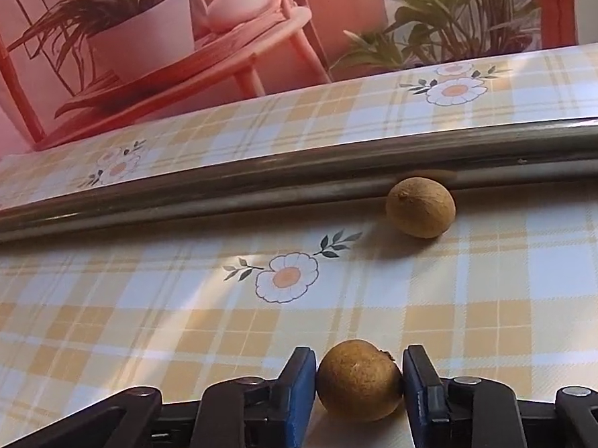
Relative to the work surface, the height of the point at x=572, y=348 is 0.0 cm.
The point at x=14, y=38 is 12.6 cm above the work surface.
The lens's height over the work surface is 15.4 cm.
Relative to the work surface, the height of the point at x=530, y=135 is 2.8 cm.
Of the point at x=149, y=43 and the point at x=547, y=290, the point at x=547, y=290 is lower.
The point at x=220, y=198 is 1.7 cm above the work surface.
